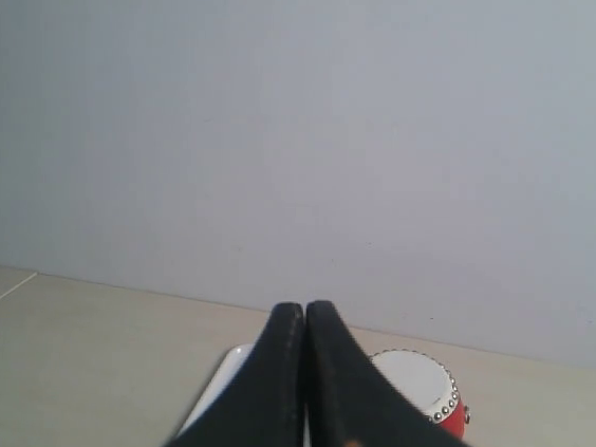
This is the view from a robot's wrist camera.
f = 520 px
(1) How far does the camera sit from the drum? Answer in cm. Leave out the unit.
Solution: 61.0
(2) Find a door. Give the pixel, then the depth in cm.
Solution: door not found
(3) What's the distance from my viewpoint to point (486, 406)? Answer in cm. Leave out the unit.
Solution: 71.2
